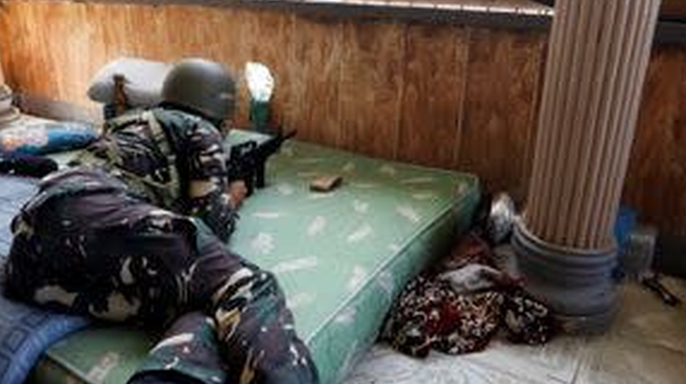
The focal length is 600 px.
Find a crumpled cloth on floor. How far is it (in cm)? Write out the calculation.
Location: (466, 308)
Opposite edges: (387, 318), (545, 306)
Size in pixels = √((545 - 387)² + (318 - 306)²) = 158 px
Physical size ≈ 48.8 cm
Distance = focal length × physical size / size in pixels = 600 × 48.8 / 158 = 185.3 cm
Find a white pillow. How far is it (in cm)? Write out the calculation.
Location: (133, 82)
Opposite edges: (89, 87), (166, 75)
Size in pixels = √((166 - 89)² + (87 - 75)²) = 78 px
Physical size ≈ 35.3 cm
Distance = focal length × physical size / size in pixels = 600 × 35.3 / 78 = 271.5 cm
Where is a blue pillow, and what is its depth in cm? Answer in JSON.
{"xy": [39, 138], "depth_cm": 255.3}
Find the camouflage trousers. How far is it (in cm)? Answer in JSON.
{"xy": [171, 298], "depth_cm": 139.4}
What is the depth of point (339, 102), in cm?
275.6
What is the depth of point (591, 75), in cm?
167.7
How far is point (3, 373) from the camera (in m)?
1.302
